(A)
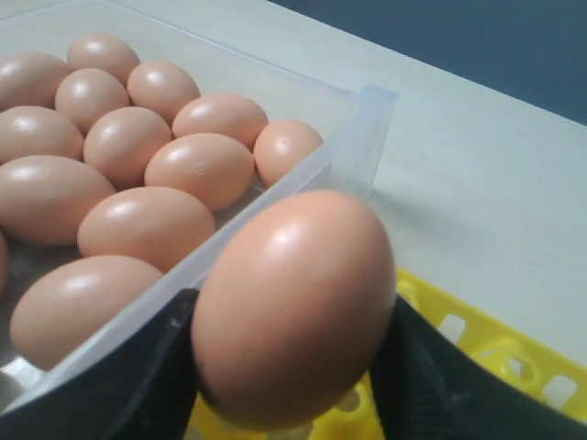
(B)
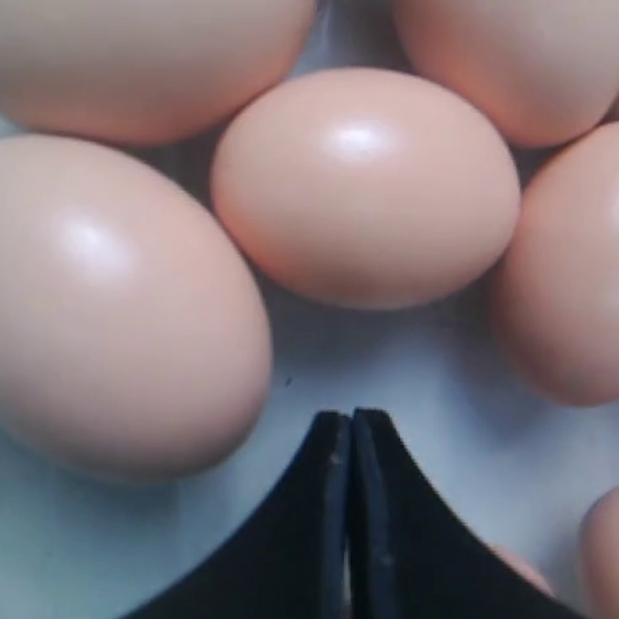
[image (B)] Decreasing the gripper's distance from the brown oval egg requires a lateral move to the left.
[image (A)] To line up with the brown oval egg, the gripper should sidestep left.
